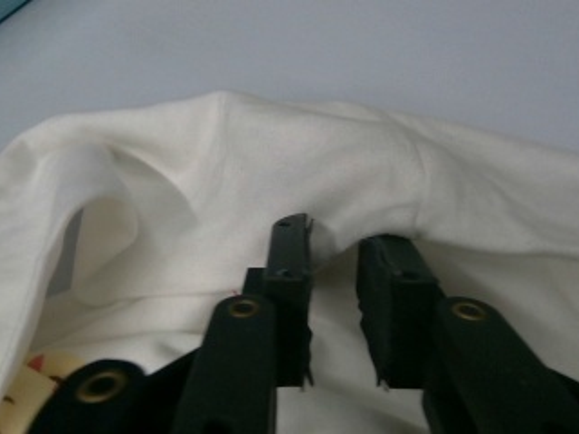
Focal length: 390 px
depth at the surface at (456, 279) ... 10 centimetres
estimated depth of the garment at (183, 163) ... 15 centimetres
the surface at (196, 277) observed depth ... 12 centimetres
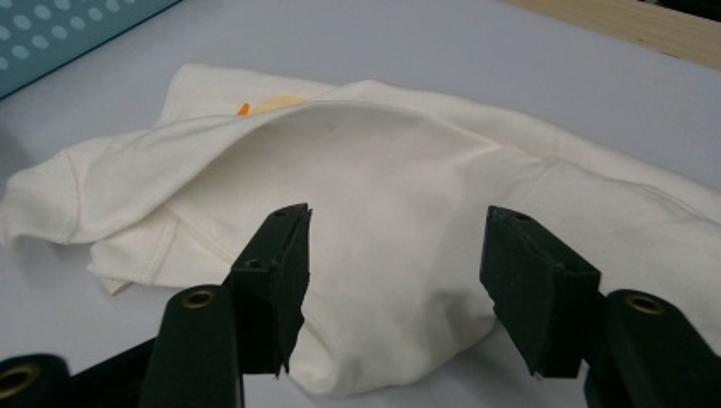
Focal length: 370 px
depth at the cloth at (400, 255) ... 18 centimetres
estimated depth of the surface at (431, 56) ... 26 centimetres
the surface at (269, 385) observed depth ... 16 centimetres
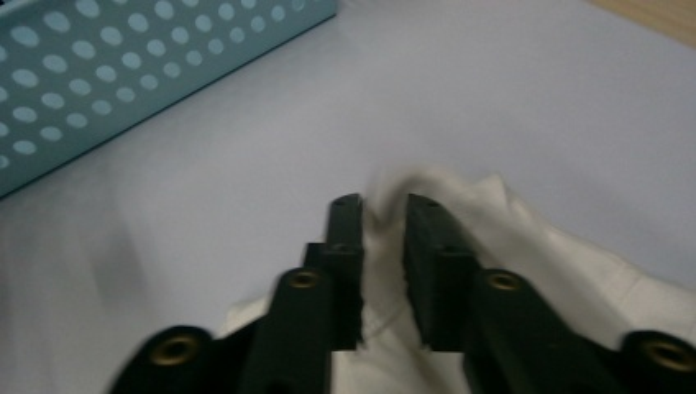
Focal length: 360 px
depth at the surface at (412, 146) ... 19 centimetres
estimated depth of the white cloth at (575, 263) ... 13 centimetres
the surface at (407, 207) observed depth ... 10 centimetres
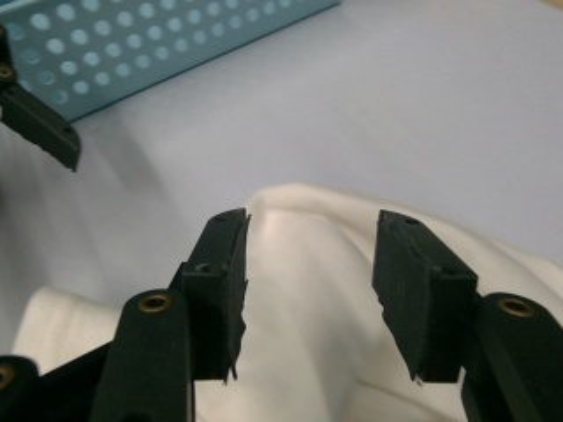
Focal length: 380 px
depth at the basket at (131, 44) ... 25 centimetres
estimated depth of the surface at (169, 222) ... 22 centimetres
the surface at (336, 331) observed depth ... 17 centimetres
